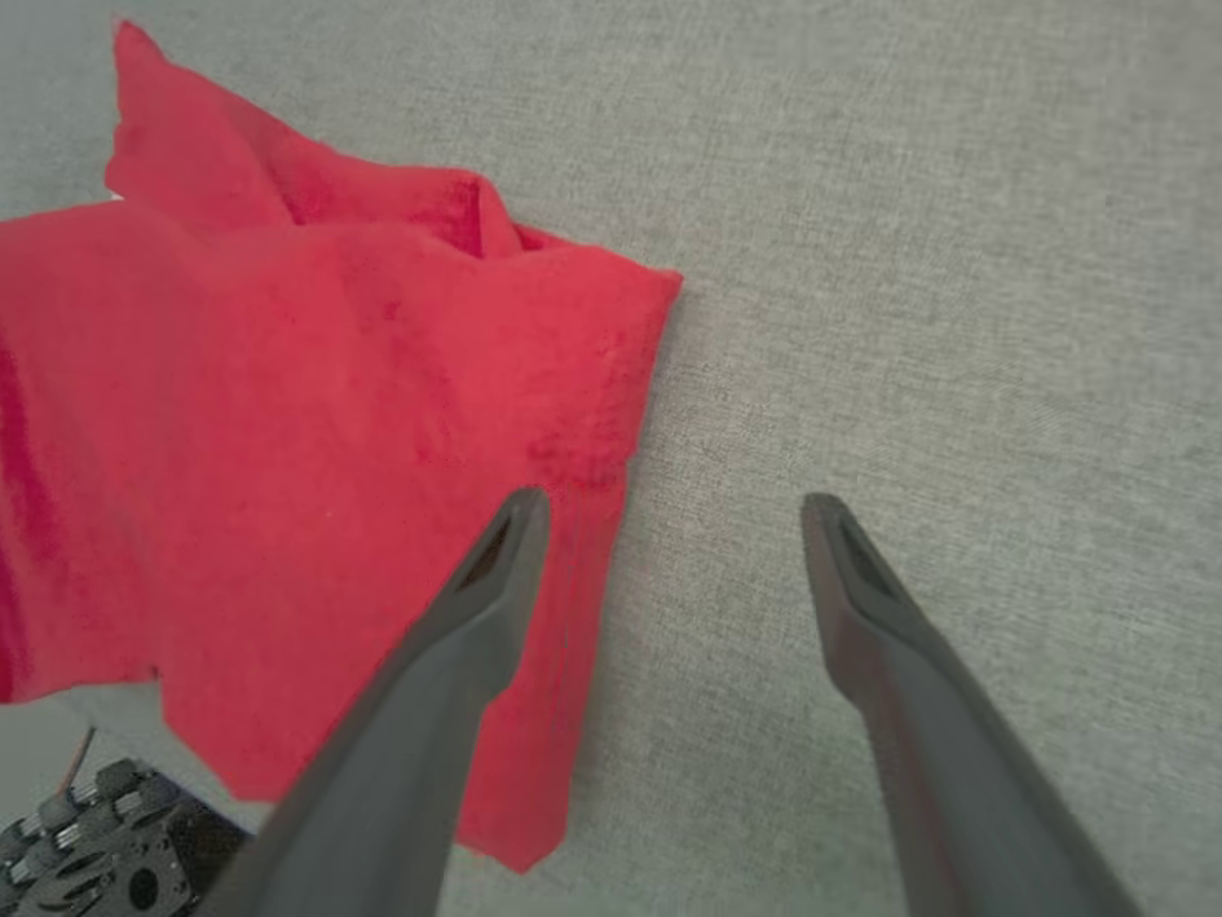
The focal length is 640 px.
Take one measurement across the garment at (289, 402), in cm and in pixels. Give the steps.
Actual span ≈ 16.0 cm
Opposite edges: (198, 751), (354, 160)
Apparent span = √((354 - 198)² + (751 - 160)²) = 611 px
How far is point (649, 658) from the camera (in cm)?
15.4
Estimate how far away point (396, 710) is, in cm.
6.8
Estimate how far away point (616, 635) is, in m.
0.156
